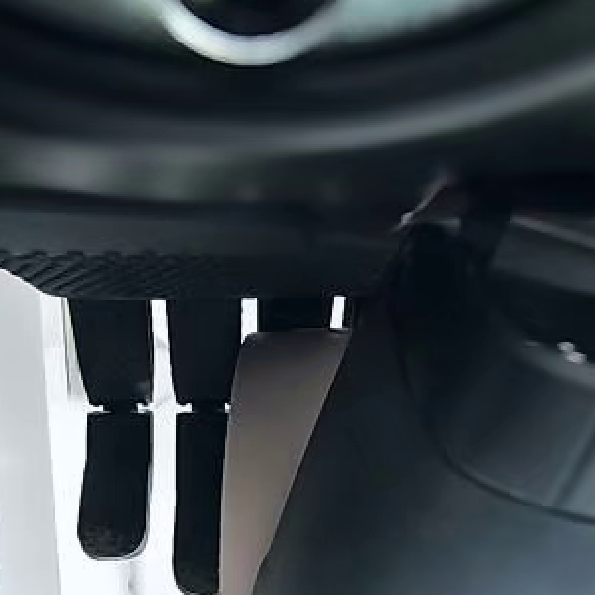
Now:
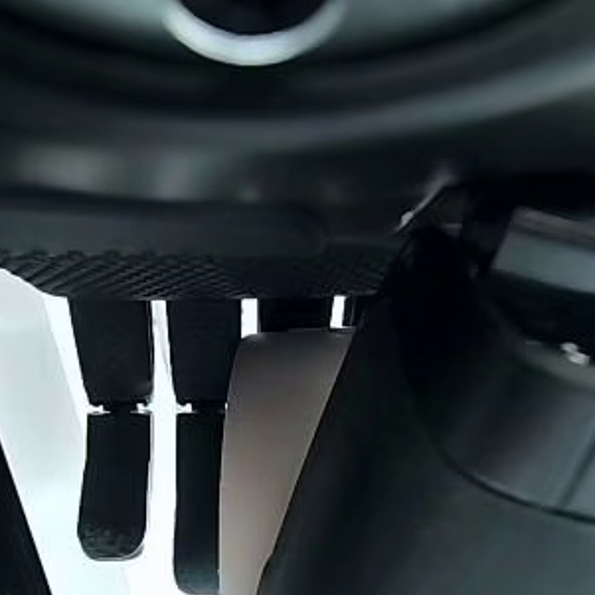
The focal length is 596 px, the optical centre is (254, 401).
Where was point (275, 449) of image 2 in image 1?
moved
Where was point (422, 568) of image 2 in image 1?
on the gripper
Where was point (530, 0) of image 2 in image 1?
on the gripper
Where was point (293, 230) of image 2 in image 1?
on the gripper
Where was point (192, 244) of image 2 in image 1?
on the gripper
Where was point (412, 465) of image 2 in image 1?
on the gripper
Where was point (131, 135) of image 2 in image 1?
on the gripper
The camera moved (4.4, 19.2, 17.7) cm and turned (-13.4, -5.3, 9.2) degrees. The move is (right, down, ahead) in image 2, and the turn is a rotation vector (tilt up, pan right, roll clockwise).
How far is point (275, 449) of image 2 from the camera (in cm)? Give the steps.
In image 1: it moved, so can't triangulate
Estimated depth ~ 10.0 cm
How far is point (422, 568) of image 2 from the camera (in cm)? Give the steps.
In image 1: it moves with the camera, so can't triangulate
Estimated depth ~ 6.5 cm
